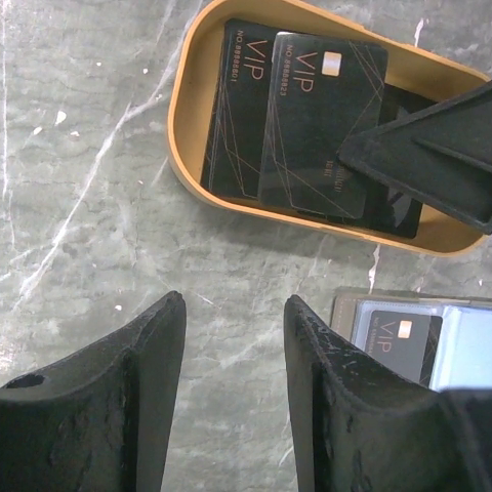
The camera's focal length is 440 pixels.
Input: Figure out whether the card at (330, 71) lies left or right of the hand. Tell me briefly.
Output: Right, I think.
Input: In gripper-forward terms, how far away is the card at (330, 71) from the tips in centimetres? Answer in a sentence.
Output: I'd say 13.0 centimeters.
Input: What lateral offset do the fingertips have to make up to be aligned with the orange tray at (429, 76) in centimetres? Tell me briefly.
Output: 10.2 centimeters right, more or less.
